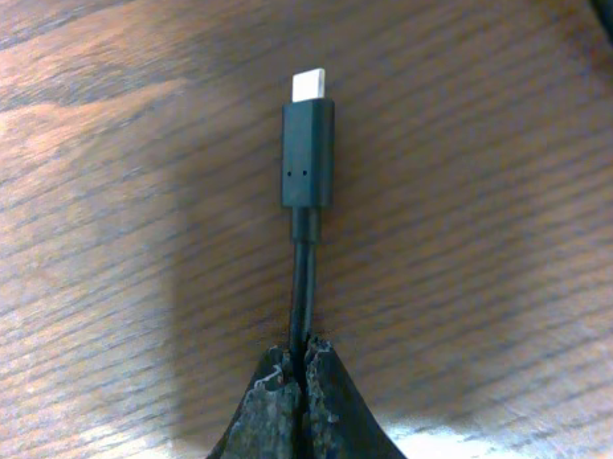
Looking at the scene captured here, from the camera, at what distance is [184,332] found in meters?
0.102

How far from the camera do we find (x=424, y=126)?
95mm

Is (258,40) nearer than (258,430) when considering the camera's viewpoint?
No

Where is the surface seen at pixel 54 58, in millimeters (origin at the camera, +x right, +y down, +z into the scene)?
(-62, -42, 102)

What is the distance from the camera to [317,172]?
87mm

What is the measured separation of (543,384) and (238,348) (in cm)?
6.8

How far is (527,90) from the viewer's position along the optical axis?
0.093 metres

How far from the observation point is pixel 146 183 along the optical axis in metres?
0.101

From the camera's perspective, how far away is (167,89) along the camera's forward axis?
100 mm

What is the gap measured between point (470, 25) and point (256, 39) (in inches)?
1.87

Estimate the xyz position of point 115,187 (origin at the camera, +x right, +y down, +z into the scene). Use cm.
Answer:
(-4.6, -1.0, 10.2)

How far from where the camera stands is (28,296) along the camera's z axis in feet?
0.344

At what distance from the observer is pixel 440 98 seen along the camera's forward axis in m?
0.095

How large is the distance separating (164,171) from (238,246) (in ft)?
0.083

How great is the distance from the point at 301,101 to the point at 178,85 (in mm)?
33

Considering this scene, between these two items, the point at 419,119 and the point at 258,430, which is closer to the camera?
the point at 258,430

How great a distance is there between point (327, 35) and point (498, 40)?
37 millimetres

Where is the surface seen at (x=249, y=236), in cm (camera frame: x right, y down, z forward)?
(-1.3, 0.2, 10.0)

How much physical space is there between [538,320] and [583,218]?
0.024 metres

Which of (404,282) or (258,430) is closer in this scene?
(258,430)

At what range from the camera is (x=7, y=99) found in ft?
0.339
